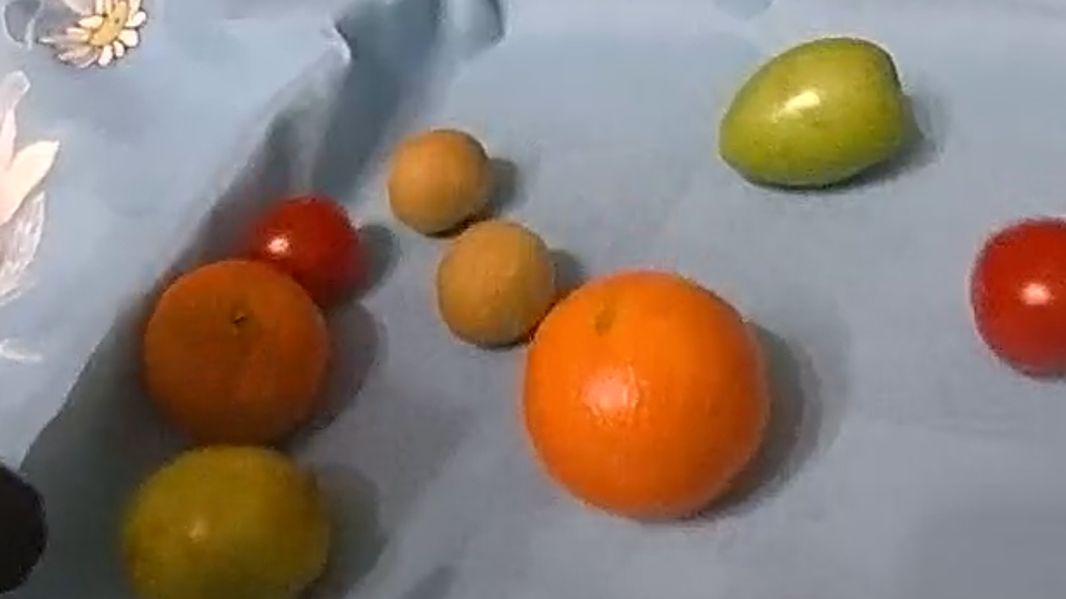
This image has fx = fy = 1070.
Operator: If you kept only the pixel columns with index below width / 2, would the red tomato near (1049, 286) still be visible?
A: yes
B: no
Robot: B
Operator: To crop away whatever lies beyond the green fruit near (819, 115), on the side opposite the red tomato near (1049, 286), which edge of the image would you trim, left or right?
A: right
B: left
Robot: B
